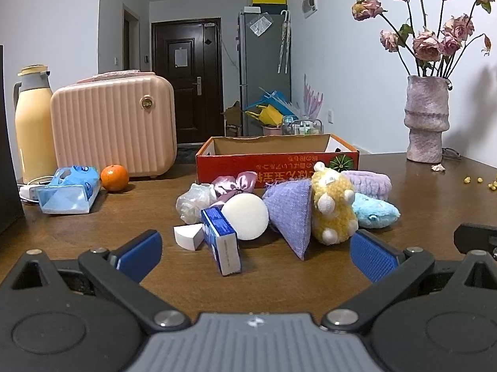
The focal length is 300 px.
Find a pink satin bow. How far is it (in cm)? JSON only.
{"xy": [226, 187], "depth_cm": 45.8}
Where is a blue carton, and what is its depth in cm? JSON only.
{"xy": [219, 235], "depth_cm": 30.2}
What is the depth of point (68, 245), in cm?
36.1
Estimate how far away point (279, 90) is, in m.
3.286
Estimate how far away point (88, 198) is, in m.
0.472
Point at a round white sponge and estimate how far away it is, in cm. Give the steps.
Pixel: (244, 210)
Endpoints: (235, 195), (260, 235)
Size in the image = √((260 − 235)² + (235 − 195)²) = 47 px
Real size ≈ 6.0 cm
Depth = focal length × real size / size in the image = 300 × 6.0 / 47 = 38.3 cm
